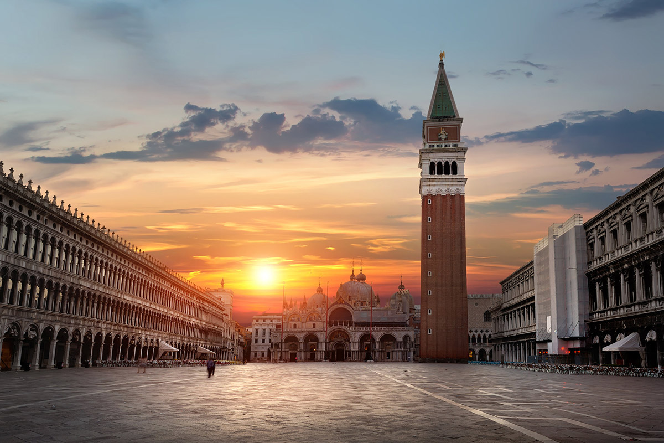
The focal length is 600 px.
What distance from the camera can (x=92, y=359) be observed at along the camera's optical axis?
2217 inches

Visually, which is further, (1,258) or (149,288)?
(149,288)

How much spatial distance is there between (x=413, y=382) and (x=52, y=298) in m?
29.5

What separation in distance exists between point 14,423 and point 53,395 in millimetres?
8249

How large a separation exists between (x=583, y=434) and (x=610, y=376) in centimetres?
3004

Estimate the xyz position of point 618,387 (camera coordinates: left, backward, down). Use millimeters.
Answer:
(-12580, -26172, 7281)

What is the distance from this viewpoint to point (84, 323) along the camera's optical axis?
169 feet

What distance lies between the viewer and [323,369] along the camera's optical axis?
58.8m

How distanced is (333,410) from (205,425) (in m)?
4.34

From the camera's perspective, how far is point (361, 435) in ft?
37.6

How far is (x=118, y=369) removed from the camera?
167 ft

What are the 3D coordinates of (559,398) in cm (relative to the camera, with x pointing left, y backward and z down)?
(-773, -2022, 602)

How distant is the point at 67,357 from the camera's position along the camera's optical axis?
48.2 m

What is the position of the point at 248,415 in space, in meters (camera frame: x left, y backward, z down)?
(2.07, -14.79, 4.80)

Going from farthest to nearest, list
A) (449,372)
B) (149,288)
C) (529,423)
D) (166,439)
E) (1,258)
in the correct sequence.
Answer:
(149,288) > (449,372) > (1,258) > (529,423) > (166,439)

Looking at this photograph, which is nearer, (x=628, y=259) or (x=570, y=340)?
(x=628, y=259)

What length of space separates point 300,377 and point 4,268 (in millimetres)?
20207

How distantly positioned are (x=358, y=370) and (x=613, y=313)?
22.6 m

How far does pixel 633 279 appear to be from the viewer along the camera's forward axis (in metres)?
42.3

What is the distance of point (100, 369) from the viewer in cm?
4831

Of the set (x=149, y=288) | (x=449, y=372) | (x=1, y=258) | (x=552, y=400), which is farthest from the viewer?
(x=149, y=288)

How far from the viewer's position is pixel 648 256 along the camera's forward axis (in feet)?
129

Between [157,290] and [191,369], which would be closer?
[191,369]
